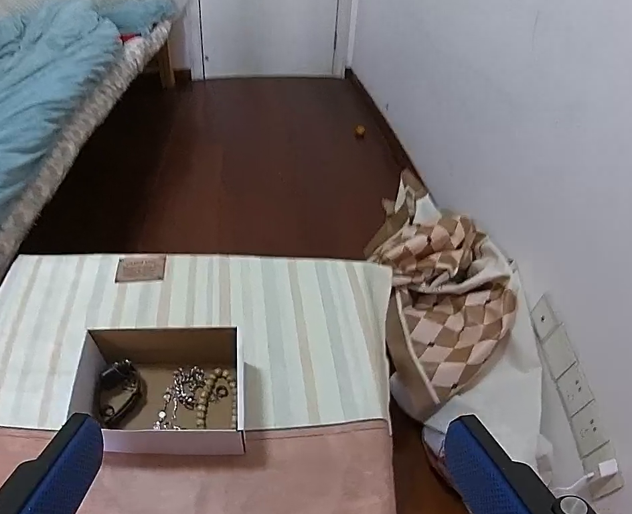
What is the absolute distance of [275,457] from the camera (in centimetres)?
39.2

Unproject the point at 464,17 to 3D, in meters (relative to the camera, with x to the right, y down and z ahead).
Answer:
(0.457, -0.718, 1.027)

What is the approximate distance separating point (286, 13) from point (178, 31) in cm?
63.1

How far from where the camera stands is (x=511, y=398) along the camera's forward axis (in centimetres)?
74.6

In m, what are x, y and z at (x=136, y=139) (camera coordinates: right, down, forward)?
(-0.812, -0.565, 1.733)

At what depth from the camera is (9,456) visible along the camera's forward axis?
0.336m

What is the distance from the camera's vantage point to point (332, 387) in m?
0.460

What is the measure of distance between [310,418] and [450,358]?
0.461m

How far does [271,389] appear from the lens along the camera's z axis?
45.2cm

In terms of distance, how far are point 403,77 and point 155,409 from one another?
1584 mm

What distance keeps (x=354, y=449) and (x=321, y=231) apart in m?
0.988

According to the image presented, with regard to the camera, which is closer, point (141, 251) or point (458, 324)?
point (458, 324)

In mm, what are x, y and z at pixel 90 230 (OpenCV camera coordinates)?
(-765, -107, 1263)

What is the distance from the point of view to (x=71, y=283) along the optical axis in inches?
20.99

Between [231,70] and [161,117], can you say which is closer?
[161,117]

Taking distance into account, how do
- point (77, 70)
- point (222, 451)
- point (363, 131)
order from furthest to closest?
point (363, 131), point (77, 70), point (222, 451)

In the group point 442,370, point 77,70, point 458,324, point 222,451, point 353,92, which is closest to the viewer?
point 222,451

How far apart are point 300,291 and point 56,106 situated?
75.8 centimetres

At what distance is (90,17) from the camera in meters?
1.248

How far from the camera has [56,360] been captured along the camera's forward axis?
1.440ft

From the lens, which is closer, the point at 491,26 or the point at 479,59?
the point at 491,26

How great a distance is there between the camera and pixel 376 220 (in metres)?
1.423

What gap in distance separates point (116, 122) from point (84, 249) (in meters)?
0.977
